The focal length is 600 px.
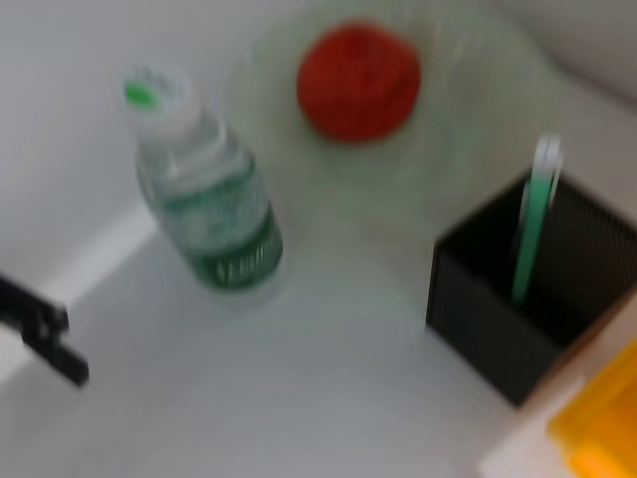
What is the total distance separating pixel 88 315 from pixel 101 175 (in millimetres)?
106

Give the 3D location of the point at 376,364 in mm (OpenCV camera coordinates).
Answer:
(29, 71, 341)

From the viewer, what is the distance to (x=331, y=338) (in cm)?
35.2

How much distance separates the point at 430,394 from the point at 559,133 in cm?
19.8

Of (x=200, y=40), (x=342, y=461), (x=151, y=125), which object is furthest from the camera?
(x=200, y=40)

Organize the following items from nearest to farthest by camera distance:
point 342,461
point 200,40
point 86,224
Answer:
point 342,461, point 86,224, point 200,40

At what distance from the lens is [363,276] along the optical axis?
0.369m

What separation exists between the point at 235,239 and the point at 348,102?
5.24 inches

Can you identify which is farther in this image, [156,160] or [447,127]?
[447,127]

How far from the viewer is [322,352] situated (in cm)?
34.8

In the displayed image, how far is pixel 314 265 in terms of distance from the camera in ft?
1.234

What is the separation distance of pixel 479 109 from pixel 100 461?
12.67 inches

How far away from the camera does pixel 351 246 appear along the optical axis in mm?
380

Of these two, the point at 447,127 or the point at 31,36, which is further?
the point at 31,36

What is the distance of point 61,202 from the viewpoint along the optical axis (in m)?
0.419

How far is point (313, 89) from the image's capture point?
39.9cm

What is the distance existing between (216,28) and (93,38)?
10.3cm

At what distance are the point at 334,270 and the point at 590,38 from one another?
0.252 m

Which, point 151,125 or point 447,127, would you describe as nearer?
point 151,125

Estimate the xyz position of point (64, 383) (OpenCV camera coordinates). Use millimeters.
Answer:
(-152, 84, 355)

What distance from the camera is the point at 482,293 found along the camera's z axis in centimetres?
27.0

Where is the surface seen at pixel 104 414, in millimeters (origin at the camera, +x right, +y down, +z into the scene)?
(-125, 99, 344)

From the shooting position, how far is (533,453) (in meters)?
0.310
